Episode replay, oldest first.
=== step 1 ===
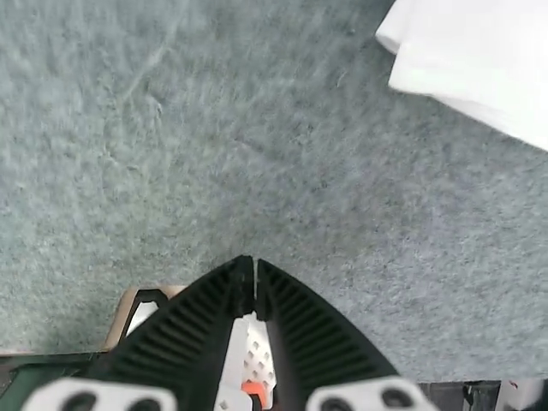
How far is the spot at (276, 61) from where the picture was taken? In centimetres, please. Roughly 17.5 centimeters.
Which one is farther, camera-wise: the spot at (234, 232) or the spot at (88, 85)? The farther one is the spot at (234, 232).
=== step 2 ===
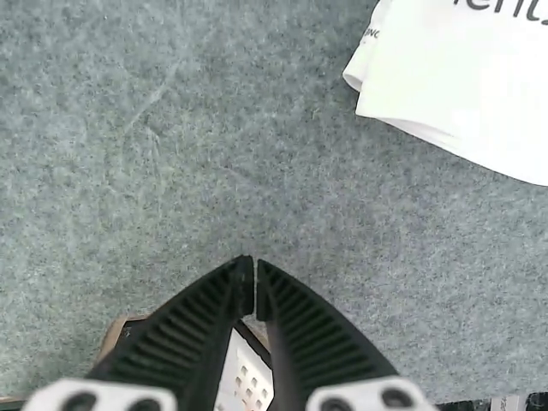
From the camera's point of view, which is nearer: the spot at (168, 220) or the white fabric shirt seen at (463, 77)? It's the white fabric shirt seen at (463, 77).
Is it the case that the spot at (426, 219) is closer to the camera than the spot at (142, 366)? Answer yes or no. No
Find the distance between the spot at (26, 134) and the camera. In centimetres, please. I'd say 20.5 centimeters.
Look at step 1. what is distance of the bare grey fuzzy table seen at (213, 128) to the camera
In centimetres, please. Somewhere near 18.9 centimeters.
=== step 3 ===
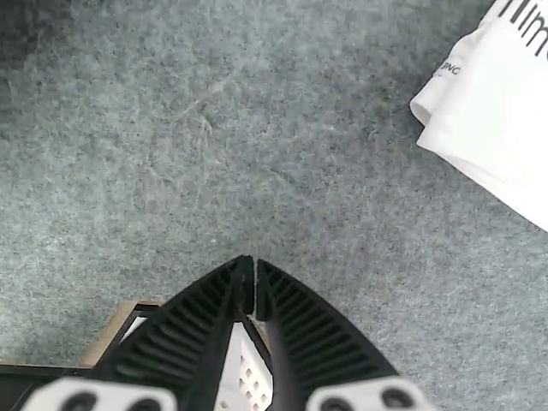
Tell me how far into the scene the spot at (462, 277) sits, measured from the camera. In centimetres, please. 23.5 centimeters or so.
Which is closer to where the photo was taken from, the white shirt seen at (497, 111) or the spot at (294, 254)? The white shirt seen at (497, 111) is the nearer one.
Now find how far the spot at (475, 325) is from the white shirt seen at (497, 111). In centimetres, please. Best guess: 14.1 centimeters.
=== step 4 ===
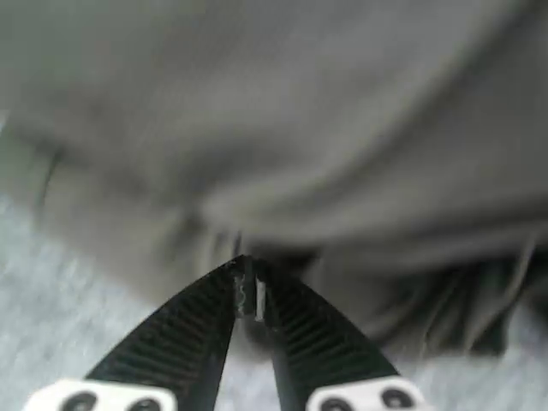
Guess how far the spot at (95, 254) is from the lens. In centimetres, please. 14.0 centimeters.
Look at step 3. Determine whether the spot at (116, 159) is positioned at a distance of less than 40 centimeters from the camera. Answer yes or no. Yes
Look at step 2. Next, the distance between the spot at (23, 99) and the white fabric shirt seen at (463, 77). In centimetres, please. I'd say 21.8 centimeters.
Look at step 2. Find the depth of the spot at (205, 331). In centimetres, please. The depth is 9.6 centimeters.
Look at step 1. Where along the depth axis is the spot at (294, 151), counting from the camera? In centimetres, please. Looks like 19.3 centimeters.
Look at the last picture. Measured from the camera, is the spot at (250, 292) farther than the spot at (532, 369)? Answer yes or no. No
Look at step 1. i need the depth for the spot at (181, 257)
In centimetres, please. 22.3 centimeters from the camera.
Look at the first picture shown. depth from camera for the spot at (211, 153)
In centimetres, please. About 19.5 centimeters from the camera.
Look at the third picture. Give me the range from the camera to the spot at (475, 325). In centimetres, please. The camera is 24.6 centimeters from the spot at (475, 325).
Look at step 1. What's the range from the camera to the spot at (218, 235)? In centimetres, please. Somewhere near 21.6 centimeters.
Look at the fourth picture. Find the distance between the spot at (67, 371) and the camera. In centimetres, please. I'd estimate 17.3 centimeters.
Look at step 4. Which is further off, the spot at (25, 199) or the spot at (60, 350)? Probably the spot at (60, 350).
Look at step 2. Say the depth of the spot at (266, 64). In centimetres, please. About 20.1 centimeters from the camera.
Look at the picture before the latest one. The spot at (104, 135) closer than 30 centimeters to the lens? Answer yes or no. Yes
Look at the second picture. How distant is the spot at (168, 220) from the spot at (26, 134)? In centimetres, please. I'd say 8.6 centimeters.
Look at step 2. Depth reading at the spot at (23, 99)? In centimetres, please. 20.0 centimeters.
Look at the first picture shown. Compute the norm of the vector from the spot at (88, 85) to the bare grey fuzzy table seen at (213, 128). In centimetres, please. I get 6.1 centimeters.
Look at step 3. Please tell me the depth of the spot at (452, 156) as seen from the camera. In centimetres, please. The depth is 18.0 centimeters.
